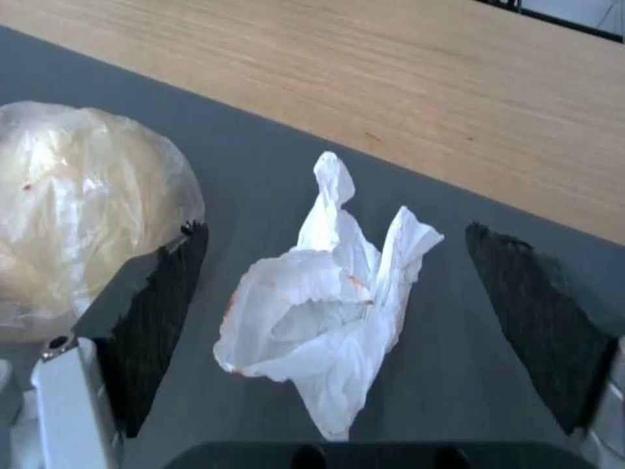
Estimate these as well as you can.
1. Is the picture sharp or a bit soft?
The picture is a bit soft, with little fine detail.
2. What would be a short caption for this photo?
Crumpled white tissue between gripper fingers
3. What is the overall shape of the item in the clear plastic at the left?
It is rounded and bulging, roughly like a ball.
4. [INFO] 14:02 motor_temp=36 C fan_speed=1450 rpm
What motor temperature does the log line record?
The log line records a motor temperature of 36 C.
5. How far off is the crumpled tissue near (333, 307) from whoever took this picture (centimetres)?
12.3 cm
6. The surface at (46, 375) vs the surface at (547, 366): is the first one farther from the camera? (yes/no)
no
